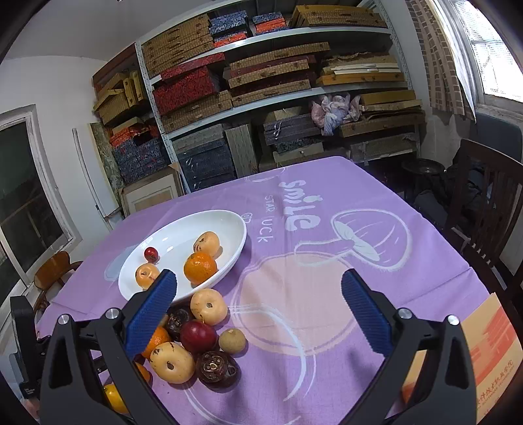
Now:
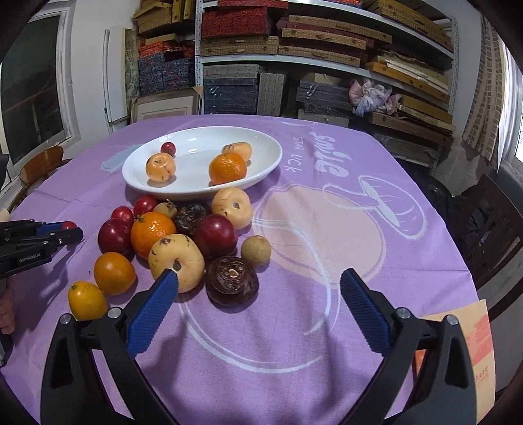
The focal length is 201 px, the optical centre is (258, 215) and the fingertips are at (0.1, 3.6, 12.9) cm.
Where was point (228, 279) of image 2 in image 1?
[210, 371]
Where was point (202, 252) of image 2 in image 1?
[189, 351]
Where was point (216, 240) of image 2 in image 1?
[196, 341]
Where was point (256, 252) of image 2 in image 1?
[229, 345]
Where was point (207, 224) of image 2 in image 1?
[187, 329]
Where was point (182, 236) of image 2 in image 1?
[168, 344]
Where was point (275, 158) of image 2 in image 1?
[240, 238]
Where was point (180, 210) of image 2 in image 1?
[170, 316]
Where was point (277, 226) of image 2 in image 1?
[252, 310]
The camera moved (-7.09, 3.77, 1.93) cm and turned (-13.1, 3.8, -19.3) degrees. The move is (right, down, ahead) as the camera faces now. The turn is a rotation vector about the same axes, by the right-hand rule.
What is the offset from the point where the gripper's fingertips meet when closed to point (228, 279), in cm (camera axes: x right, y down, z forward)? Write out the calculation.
In image 1: (210, 371)
Lens distortion: too large to triangulate
Depth by eye ~ 14.2 cm
Right of the camera ~ -2.2 cm
Down from the camera ~ 4.7 cm
Offset = (right, down, depth) - fingertips = (-2.2, 4.7, 14.2) - (0.1, 3.6, 12.9) = (-2.3, 1.1, 1.3) cm
Would the fingertips close on that exact spot? maybe
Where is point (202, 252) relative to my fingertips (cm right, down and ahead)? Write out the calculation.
In image 1: (189, 351)
Lens distortion: too large to triangulate
Depth by eye ~ 16.1 cm
Right of the camera ~ -4.7 cm
Down from the camera ~ 3.1 cm
Offset = (right, down, depth) - fingertips = (-4.7, 3.1, 16.1) - (0.1, 3.6, 12.9) = (-4.8, -0.5, 3.2) cm
Would the fingertips close on that exact spot? no
